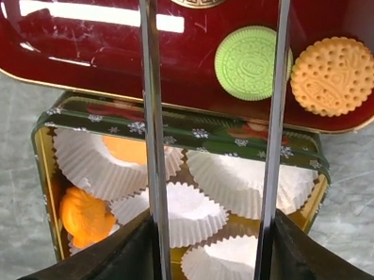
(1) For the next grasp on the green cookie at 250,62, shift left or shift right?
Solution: right
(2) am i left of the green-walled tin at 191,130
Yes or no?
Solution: no
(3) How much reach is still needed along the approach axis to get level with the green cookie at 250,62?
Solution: 10.1 cm
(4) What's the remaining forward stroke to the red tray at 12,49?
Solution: 11.1 cm
